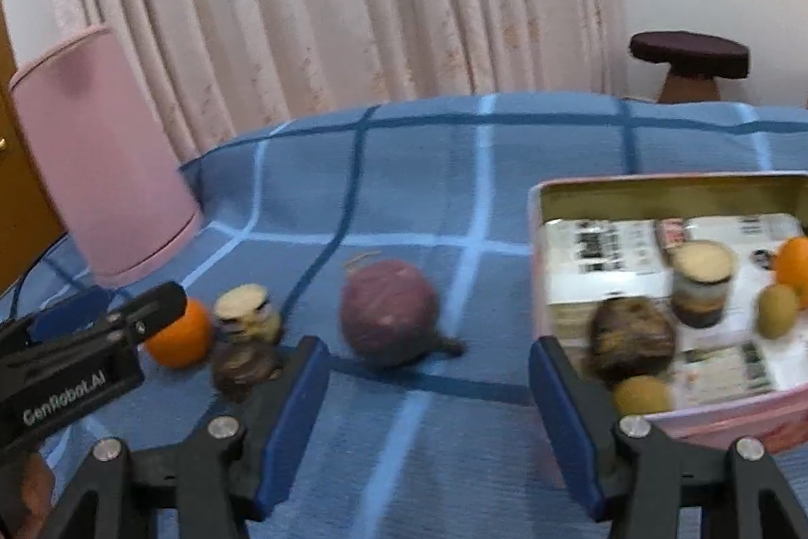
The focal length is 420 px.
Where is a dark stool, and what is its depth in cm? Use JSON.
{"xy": [700, 60], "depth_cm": 141.4}
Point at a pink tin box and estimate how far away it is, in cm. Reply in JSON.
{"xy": [749, 192], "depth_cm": 20.1}
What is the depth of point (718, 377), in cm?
14.6
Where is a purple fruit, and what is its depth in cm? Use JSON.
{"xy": [388, 313], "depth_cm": 17.5}
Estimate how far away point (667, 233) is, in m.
0.223
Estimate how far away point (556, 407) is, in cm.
8.9
